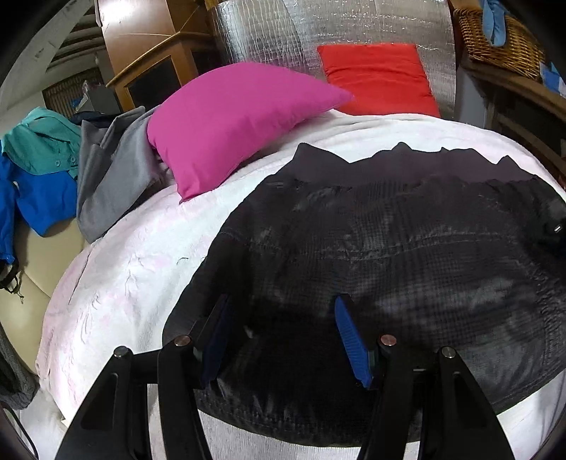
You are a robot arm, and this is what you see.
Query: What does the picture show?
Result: A gripper is over a bed with a white cover, where a dark quilted garment lies in front of a pink pillow and a red one.
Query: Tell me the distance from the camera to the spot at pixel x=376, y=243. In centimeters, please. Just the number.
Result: 13.2
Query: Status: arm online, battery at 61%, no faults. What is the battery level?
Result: The battery is at 61%.
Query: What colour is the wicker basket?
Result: The wicker basket is brown.
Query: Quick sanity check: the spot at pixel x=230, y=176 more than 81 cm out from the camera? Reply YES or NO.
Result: NO
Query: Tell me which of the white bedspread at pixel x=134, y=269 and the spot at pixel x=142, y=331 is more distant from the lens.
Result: white bedspread at pixel x=134, y=269
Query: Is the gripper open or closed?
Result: The gripper is open.
